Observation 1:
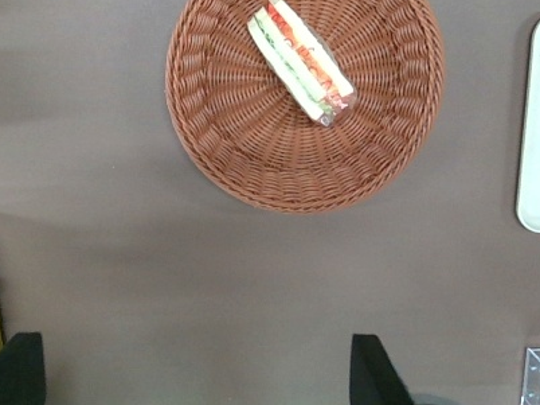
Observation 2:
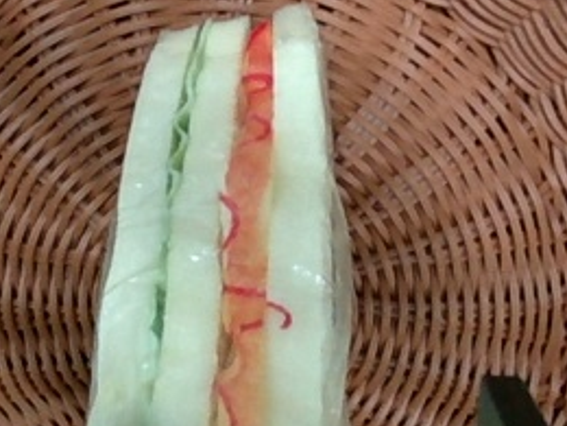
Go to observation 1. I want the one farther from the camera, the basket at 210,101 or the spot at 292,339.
the spot at 292,339
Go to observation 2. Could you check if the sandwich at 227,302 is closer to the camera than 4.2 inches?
no
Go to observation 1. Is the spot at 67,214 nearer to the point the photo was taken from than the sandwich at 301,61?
no
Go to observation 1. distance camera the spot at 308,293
about 27.1 inches
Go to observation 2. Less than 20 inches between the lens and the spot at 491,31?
yes
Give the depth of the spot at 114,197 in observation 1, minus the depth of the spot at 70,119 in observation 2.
15.0 inches
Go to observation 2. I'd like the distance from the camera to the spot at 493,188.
about 10.1 inches
